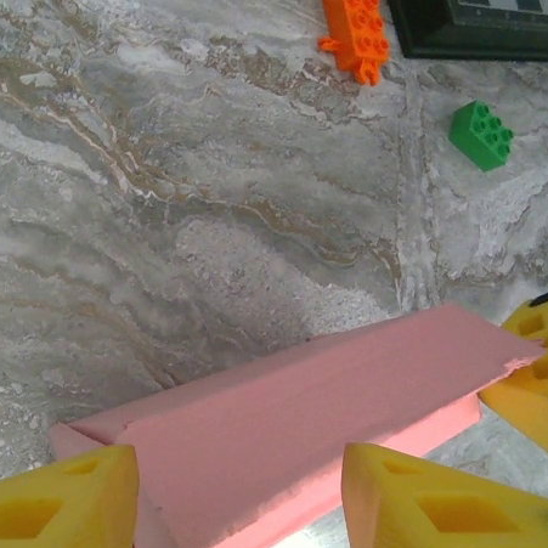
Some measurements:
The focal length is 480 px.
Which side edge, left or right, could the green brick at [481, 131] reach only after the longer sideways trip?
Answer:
Left
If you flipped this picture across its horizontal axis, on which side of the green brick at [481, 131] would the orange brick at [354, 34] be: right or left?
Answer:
Left
